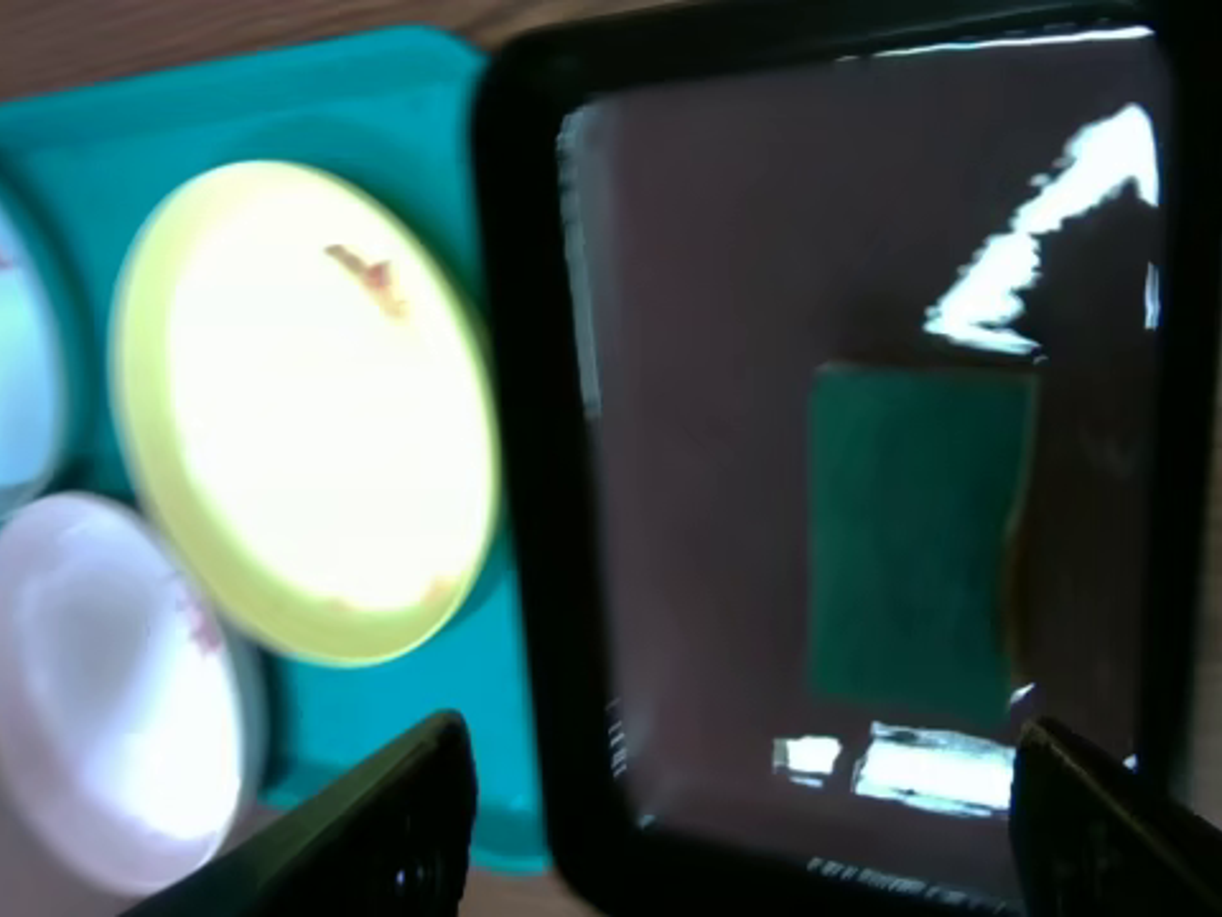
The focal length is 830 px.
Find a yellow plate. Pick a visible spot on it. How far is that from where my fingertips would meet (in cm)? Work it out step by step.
Where the fingertips would meet: pixel (737, 758), depth ≈ 9.5 cm
Yellow plate: pixel (301, 390), depth ≈ 32.0 cm
Forward = object depth - fingertip depth = 32.0 - 9.5 = 22.5 cm
Right of the fingertips ≈ -17.0 cm
Down from the fingertips ≈ -6.0 cm
Distance = √(forward² + right² + down²) = √(22.5² + (-17.0)² + (-6.0)²) = 28.8 cm
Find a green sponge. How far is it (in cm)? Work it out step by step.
Pixel: (917, 431)
Edges: (897, 705), (927, 370)
Apparent size = √((927 - 897)² + (705 - 370)²) = 336 px
Real size ≈ 9.2 cm
Distance = focal length · real size / apparent size = 830 · 9.2 / 336 = 22.7 cm
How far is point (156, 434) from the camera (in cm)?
34.2
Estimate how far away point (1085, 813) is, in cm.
7.5
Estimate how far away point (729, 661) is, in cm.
27.6
